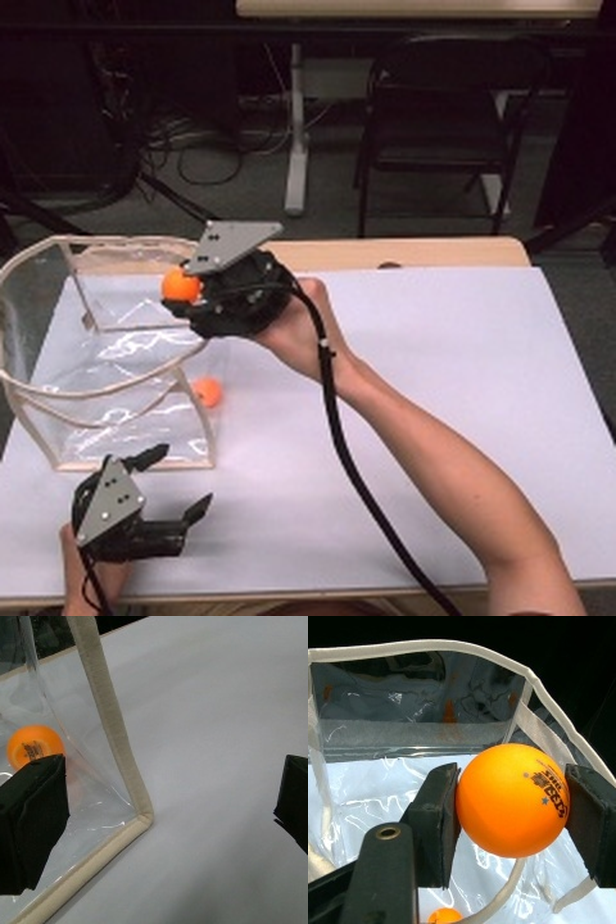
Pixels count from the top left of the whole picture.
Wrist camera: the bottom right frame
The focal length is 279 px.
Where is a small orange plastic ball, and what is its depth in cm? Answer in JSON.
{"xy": [512, 801], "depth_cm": 8.4}
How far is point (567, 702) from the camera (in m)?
1.387
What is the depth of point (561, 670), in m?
1.273
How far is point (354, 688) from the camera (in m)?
0.276
